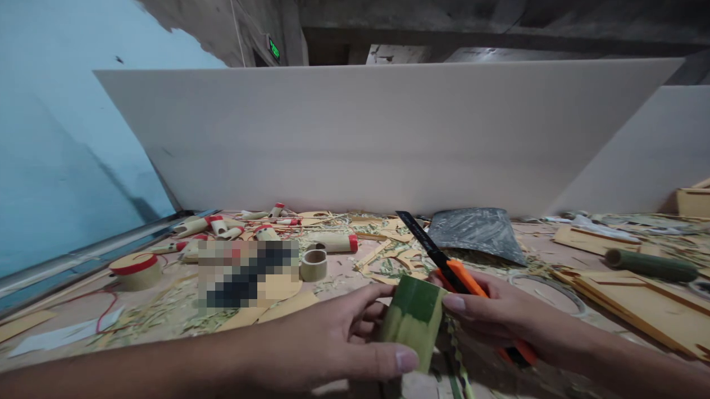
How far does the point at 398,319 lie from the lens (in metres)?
0.16

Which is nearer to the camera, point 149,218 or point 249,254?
point 249,254

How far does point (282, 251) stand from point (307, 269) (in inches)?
4.20

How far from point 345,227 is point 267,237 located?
20.1 centimetres

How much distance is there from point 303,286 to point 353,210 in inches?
13.72

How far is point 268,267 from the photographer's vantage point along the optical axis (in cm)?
32.4

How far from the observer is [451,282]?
19.4 centimetres

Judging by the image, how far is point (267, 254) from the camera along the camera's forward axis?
1.168 feet

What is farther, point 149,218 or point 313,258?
point 149,218

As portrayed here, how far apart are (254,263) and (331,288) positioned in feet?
0.55

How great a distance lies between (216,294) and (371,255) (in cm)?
26.7

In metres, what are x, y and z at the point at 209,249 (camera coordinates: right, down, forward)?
(-0.298, 0.137, 0.350)

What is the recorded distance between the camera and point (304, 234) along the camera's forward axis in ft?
1.50

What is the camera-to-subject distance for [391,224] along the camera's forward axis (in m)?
0.49

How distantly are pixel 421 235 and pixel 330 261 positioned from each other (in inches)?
8.68

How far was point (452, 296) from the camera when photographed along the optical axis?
0.17 m

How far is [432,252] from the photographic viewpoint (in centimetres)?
20.9

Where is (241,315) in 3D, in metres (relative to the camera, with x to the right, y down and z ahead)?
(-0.151, 0.204, 0.227)

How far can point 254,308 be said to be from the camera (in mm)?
236

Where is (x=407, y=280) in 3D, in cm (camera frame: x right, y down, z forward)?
(5.6, 11.6, 18.6)
